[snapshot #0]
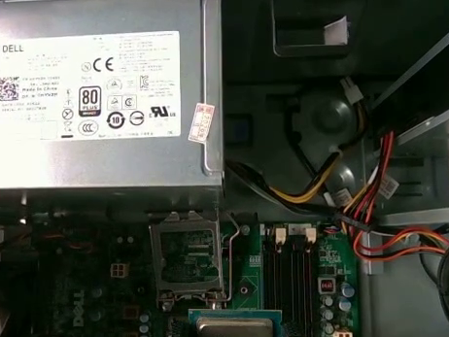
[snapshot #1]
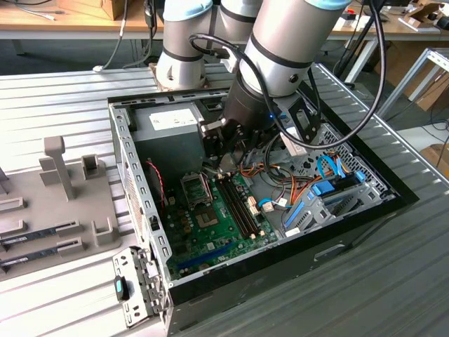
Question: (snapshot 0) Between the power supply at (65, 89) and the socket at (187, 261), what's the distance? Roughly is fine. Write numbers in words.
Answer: One hundred sixty-three millimetres

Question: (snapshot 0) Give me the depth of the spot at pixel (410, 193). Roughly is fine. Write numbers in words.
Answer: Two hundred eighty-six millimetres

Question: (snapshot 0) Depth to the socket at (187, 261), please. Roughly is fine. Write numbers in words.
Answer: Two hundred seventy-six millimetres

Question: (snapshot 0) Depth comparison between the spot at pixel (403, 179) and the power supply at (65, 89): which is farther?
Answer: The spot at pixel (403, 179)

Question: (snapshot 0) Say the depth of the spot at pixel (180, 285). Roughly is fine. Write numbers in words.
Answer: Two hundred sixty-five millimetres

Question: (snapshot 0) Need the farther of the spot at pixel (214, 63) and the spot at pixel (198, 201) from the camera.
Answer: The spot at pixel (198, 201)

